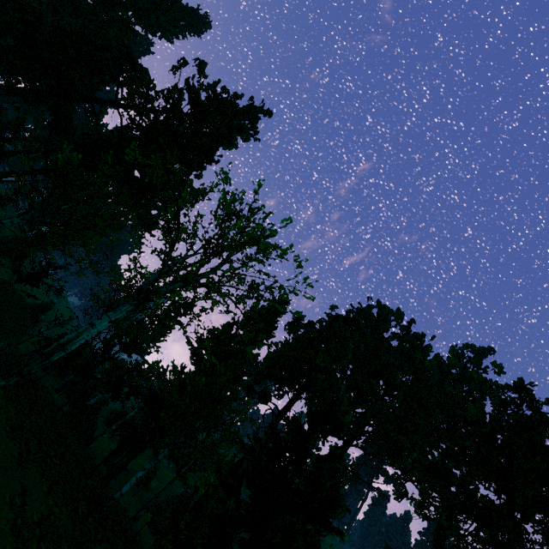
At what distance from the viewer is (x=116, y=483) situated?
32.7m

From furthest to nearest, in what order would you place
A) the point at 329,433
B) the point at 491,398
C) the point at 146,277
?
the point at 491,398
the point at 146,277
the point at 329,433

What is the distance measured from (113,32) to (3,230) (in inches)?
1990

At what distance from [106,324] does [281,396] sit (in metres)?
14.3

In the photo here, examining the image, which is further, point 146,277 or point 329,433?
point 146,277

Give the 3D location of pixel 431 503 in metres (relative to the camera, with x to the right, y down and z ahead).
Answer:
(20.52, 29.91, 35.78)

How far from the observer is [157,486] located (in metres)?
46.3

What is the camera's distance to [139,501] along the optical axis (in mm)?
39531

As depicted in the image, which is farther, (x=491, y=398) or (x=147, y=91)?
(x=491, y=398)

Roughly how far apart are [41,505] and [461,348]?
224 feet

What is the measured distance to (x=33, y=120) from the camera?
6675cm

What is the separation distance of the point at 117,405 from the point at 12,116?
81766 mm

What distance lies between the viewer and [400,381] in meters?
37.5

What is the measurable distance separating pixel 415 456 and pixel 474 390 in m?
30.9

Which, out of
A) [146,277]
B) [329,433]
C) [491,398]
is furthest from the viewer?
[491,398]

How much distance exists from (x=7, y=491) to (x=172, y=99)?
37013 mm

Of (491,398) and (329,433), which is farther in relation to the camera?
(491,398)

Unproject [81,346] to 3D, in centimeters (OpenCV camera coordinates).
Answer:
(-2887, 1069, 4097)

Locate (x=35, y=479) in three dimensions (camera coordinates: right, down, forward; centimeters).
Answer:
(-1084, 933, 1246)

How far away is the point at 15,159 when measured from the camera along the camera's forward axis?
73.5 m

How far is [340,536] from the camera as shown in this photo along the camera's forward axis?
12250mm

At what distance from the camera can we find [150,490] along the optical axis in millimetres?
44219

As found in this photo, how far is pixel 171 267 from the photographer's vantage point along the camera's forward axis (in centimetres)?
2202
